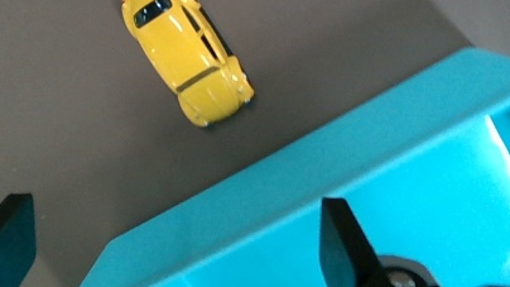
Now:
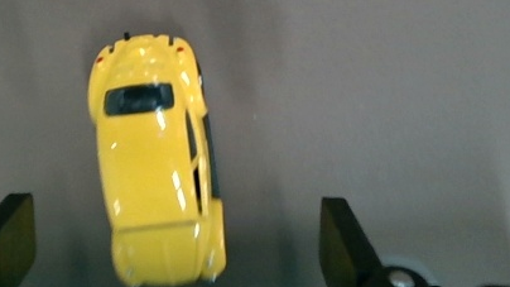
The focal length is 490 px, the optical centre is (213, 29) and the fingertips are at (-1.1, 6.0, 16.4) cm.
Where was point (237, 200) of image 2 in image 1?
[245, 51]
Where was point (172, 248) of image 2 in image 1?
[212, 89]
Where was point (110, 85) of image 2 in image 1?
[134, 12]
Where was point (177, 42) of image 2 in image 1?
out of view
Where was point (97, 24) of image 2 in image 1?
out of view
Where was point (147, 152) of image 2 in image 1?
[171, 39]
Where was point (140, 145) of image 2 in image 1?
[167, 37]
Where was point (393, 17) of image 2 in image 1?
out of view
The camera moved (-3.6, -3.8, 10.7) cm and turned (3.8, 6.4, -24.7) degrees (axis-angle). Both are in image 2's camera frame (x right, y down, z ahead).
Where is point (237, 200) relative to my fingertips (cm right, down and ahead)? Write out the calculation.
In image 1: (245, 51)
Lens distortion: small
With the camera's turn undone = (245, 51) rotated by (-3.8, -6.4, 24.7) degrees = (173, 83)
Parallax in y = 83 - 200 = -117 px
Pixels from centre = 83 - 29 = 54 px
Depth = (focal length × move down - pixels from centre × move ahead) / parallax = (490 × (-3.8) - 54 × 10.7) / (-117) = (-1862 - 577.8) / (-117) = -2439.8 / (-117) = 20.9 cm
Right of the camera = (x - centre x) × depth / focal length = (237 - 213) × 20.9 / 490 = 1.0 cm
Down from the camera = (y - centre y) × depth / focal length = (200 - 29) × 20.9 / 490 = 7.3 cm
From the fingertips = (right, down, depth) - fingertips = (1.0, 7.3, 20.9) - (-1.1, 6.0, 16.4) = (2.1, 1.3, 4.5) cm
If I closed now, would that point be between the fingertips? no
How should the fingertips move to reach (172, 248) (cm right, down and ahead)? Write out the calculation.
In image 1: (212, 89)
Lens distortion: small
With the camera's turn undone = (212, 89) rotated by (-3.8, -6.4, 24.7) degrees = (126, 104)
Parallax in y = 104 - 248 = -144 px
Pixels from centre = 104 - 29 = 75 px
Depth = (focal length × move down - pixels from centre × move ahead) / parallax = (490 × (-3.8) - 75 × 10.7) / (-144) = (-1862 - 802.5) / (-144) = -2664.5 / (-144) = 18.5 cm
Right of the camera = (x - centre x) × depth / focal length = (172 - 213) × 18.5 / 490 = -1.5 cm
Down from the camera = (y - centre y) × depth / focal length = (248 - 29) × 18.5 / 490 = 8.3 cm
From the fingertips = (right, down, depth) - fingertips = (-1.5, 8.3, 18.5) - (-1.1, 6.0, 16.4) = (-0.4, 2.3, 2.1) cm
If I closed now, would that point be between the fingertips? no
